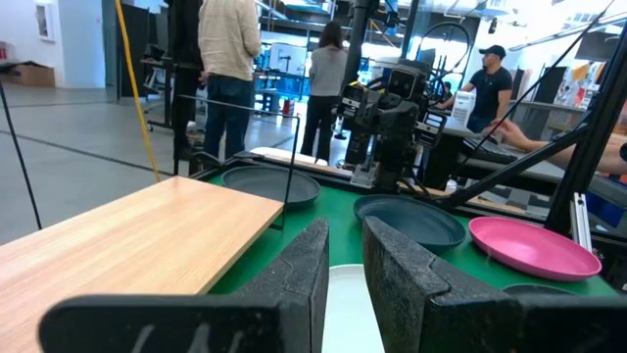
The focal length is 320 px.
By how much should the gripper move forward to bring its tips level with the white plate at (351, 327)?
0.172 m
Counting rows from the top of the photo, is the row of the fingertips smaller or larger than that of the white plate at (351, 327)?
smaller
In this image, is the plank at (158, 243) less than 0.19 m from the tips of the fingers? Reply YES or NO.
NO
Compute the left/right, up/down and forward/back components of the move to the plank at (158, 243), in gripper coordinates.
left by 0.194 m / down by 0.139 m / forward by 0.222 m
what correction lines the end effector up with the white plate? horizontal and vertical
right by 0.027 m / down by 0.213 m
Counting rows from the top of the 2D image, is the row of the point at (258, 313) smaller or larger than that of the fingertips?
larger
